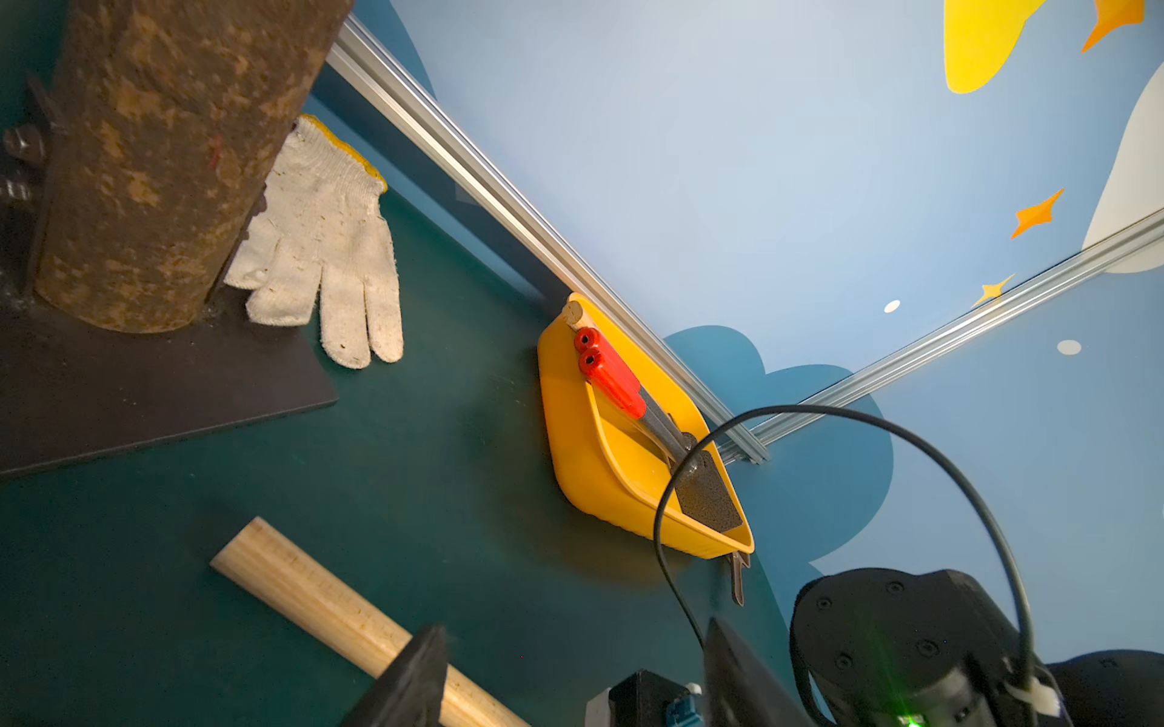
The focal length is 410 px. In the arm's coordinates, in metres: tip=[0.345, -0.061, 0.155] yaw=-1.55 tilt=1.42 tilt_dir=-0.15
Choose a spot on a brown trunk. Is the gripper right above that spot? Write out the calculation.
Brown trunk: at (158, 156)
Where the gripper would land: below the picture
Error right in the picture ≈ -0.139 m
Error up in the picture ≈ 0.100 m
Picture right, in the arm's axes = (cos(yaw), sin(yaw)) = (cos(-1.55), sin(-1.55)) = (0.021, -1.000)
Picture up, in the arm's axes = (-sin(yaw), cos(yaw)) = (1.000, 0.021)
Move = error right · picture right + error up · picture up = -0.139 · (0.021, -1.000) + 0.100 · (1.000, 0.021) = (0.097, 0.141) m
Target = tip + move = (0.345, -0.061) + (0.097, 0.141) = (0.442, 0.080) m
Length of the move = √(0.097² + 0.141²) = 0.171 m
Lined up (within 0.02 m)? 0.171 ≥ 0.02, so no
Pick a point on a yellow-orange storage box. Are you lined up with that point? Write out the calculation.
Yellow-orange storage box: at (568, 452)
Where the gripper would land: below the picture
Error right in the picture ≈ 0.108 m
Error up in the picture ≈ 0.188 m
Picture right, in the arm's axes = (cos(yaw), sin(yaw)) = (cos(-1.55), sin(-1.55)) = (0.021, -1.000)
Picture up, in the arm's axes = (-sin(yaw), cos(yaw)) = (1.000, 0.021)
Move = error right · picture right + error up · picture up = 0.108 · (0.021, -1.000) + 0.188 · (1.000, 0.021) = (0.190, -0.104) m
Target = tip + move = (0.345, -0.061) + (0.190, -0.104) = (0.535, -0.165) m
Length of the move = √(0.190² + (-0.104)²) = 0.217 m
Lined up (within 0.02 m)? 0.217 ≥ 0.02, so no
